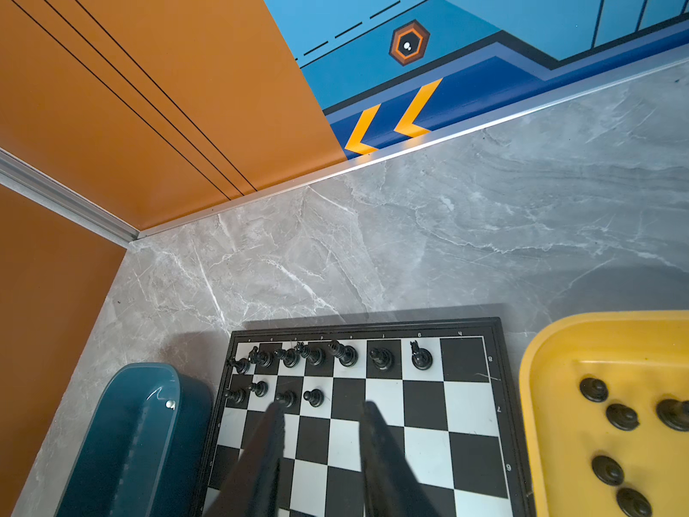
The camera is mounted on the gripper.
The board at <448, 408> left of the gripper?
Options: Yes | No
No
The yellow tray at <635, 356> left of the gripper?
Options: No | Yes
No
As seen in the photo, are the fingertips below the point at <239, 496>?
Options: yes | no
no
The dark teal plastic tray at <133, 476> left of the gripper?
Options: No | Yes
Yes
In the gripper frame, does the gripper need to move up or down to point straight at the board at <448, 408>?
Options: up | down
down
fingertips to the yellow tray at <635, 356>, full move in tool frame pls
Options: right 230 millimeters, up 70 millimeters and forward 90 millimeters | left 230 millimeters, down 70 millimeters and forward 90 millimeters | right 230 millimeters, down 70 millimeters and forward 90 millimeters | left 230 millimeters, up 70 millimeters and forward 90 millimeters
right 230 millimeters, down 70 millimeters and forward 90 millimeters
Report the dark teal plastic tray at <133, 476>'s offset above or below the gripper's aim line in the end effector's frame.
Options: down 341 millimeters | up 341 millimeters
down 341 millimeters
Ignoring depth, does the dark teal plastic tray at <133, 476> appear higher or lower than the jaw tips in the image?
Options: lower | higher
lower
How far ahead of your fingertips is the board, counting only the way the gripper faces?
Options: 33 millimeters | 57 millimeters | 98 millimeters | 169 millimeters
98 millimeters
